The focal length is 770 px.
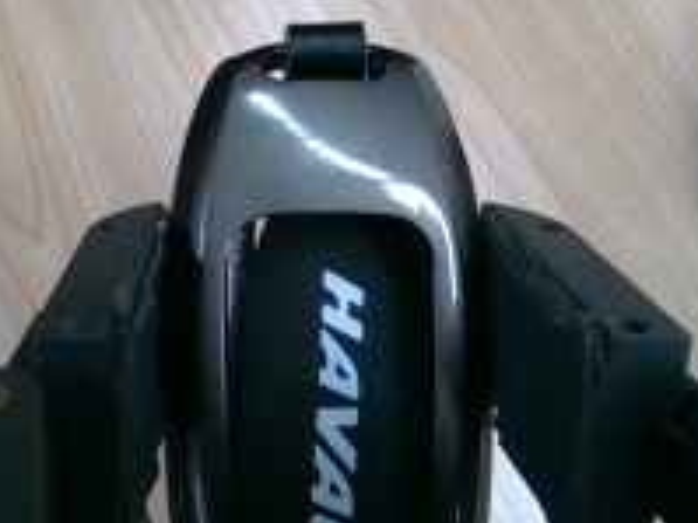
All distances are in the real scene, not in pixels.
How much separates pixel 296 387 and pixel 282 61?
0.136 ft

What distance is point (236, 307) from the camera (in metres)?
0.087

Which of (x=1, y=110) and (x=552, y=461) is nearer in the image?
(x=552, y=461)

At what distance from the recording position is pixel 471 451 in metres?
0.087

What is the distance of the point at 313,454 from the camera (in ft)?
0.278

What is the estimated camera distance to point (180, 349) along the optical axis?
0.289 feet

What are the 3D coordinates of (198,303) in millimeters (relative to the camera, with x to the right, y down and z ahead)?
(-17, 5, 86)

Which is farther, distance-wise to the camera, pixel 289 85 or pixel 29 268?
pixel 29 268

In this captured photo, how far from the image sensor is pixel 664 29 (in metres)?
0.222

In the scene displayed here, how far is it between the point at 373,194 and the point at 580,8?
161mm

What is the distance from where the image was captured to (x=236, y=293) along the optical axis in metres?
0.087

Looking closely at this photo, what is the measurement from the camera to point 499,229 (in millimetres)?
94

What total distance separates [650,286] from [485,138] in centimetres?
5.7

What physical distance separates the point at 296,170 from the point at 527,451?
39 millimetres

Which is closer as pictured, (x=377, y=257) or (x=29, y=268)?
(x=377, y=257)

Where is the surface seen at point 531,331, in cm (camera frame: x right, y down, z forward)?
(1.8, 0.7, 8.2)

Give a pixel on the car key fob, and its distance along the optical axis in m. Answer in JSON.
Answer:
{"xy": [324, 363], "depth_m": 0.085}

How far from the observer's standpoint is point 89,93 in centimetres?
20.6
